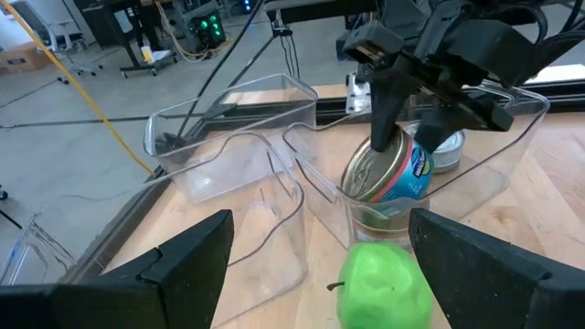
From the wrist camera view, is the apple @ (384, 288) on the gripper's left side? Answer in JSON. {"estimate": false}
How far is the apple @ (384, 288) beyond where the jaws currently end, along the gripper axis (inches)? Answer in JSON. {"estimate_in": 2.8}
